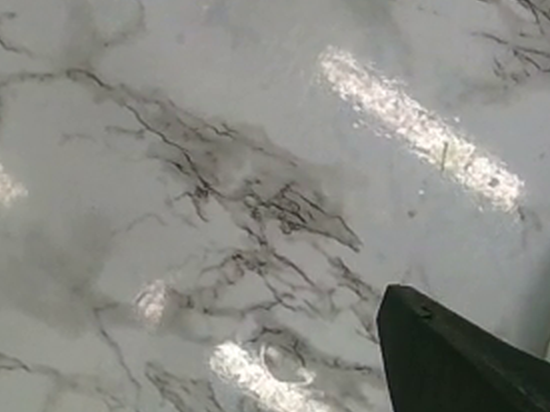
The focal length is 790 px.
<question>Say the depth of the spot at pixel (299, 361).</question>
<answer>32.8 centimetres</answer>
<question>Where along the depth axis is the spot at pixel (317, 195), counting from the camera?</question>
<answer>31.8 centimetres</answer>
<question>how far the spot at pixel (9, 293) from the spot at pixel (399, 263)</question>
<answer>16.1 centimetres</answer>
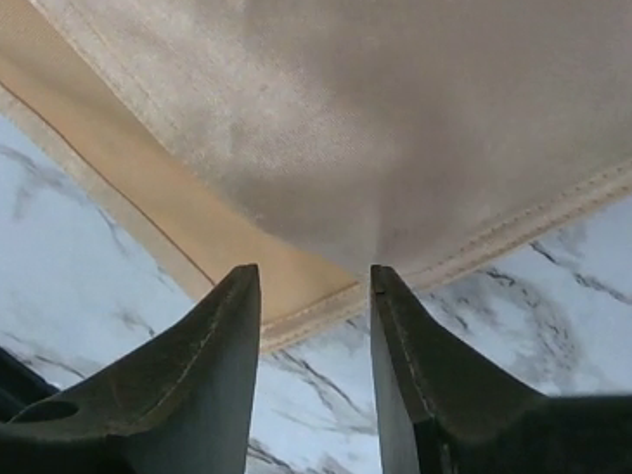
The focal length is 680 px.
<question>Say the depth of the spot at pixel (340, 45).</question>
<answer>13.9 centimetres</answer>
<question>Where along the depth axis is the spot at pixel (352, 63), counting from the camera?</question>
<answer>14.1 centimetres</answer>
<question>how far the spot at pixel (425, 435) from the spot at pixel (625, 38)</question>
<answer>9.5 centimetres</answer>
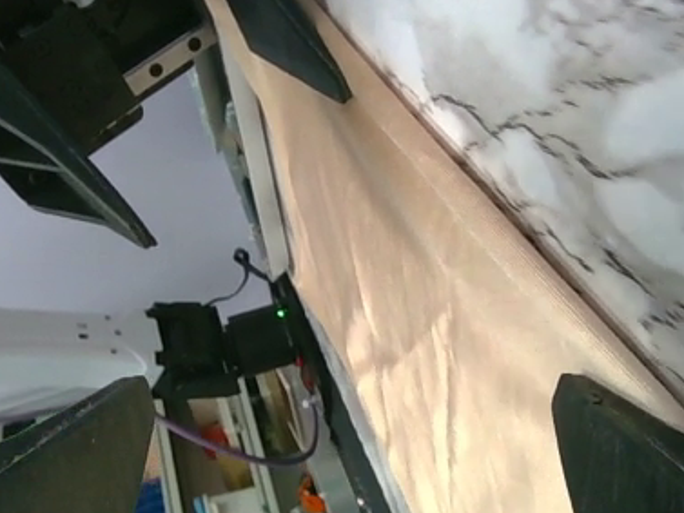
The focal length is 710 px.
<question>Say the depth of the spot at pixel (679, 93).</question>
<answer>9.4 centimetres</answer>
<question>Where along the depth axis is the spot at pixel (244, 29), counting from the camera?</question>
<answer>29.6 centimetres</answer>
<question>how far the spot at pixel (244, 29) from the spot at pixel (550, 151)</question>
<answer>19.6 centimetres</answer>
